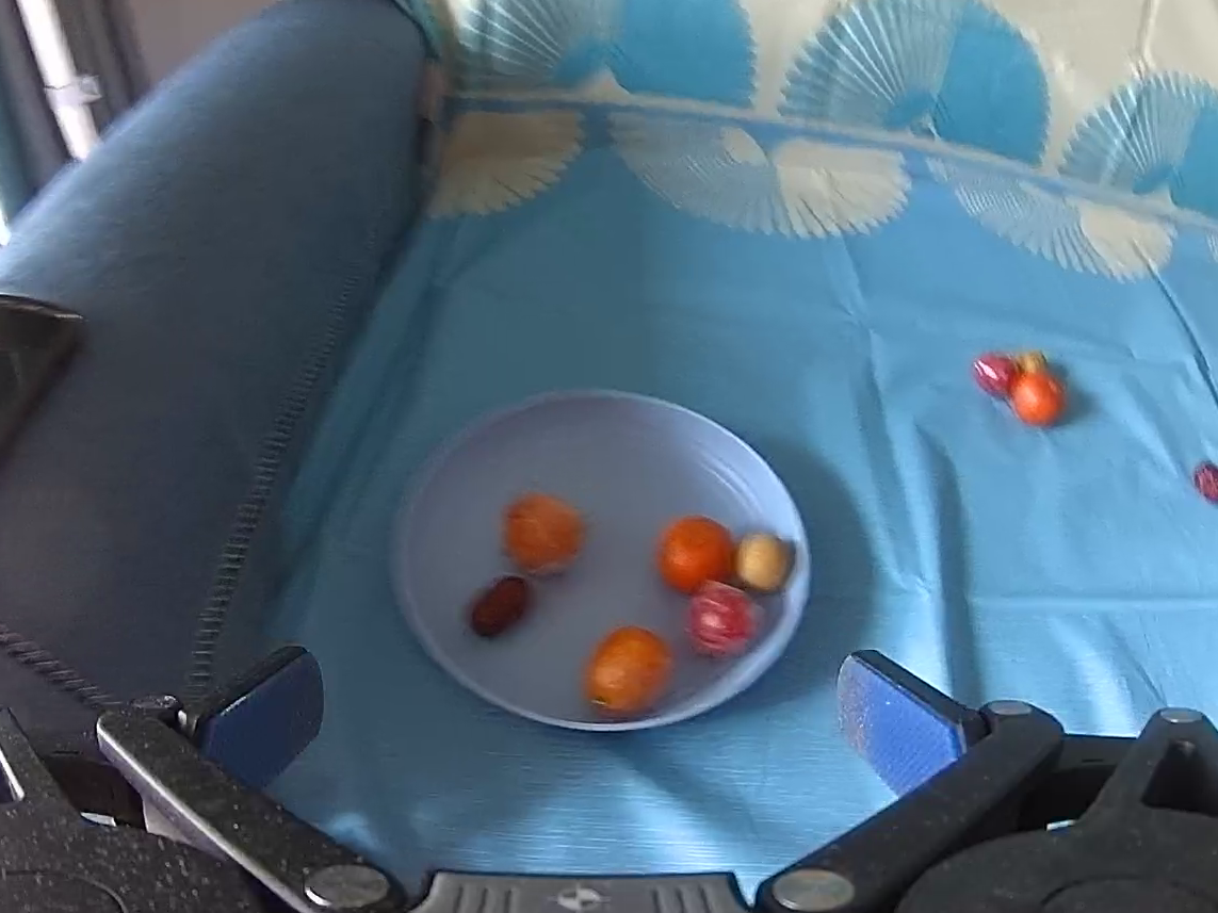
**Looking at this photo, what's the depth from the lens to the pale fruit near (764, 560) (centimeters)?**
36.4

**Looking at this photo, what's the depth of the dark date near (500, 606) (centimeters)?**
35.5

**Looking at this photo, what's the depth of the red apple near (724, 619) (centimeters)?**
34.4

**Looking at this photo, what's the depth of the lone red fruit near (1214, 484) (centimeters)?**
40.7

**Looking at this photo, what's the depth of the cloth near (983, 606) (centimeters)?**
37.2

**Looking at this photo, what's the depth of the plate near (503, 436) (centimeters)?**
42.2

